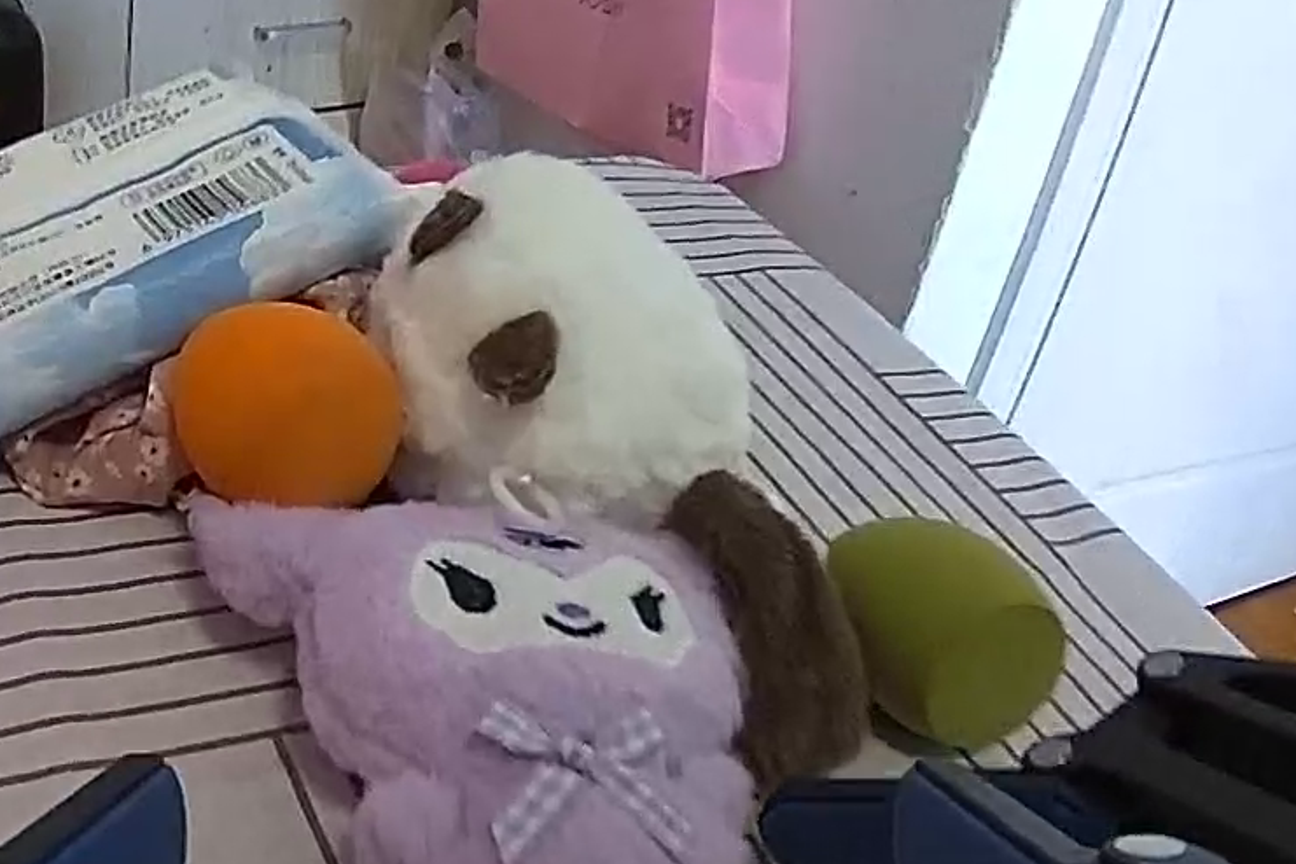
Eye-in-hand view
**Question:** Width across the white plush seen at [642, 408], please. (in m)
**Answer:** 0.073 meters.

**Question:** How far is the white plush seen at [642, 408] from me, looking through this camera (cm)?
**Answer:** 23.5 centimeters.

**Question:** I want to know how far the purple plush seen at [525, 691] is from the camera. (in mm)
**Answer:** 194 millimeters.

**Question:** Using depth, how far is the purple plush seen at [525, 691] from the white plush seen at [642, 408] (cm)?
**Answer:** 6.4 centimeters.

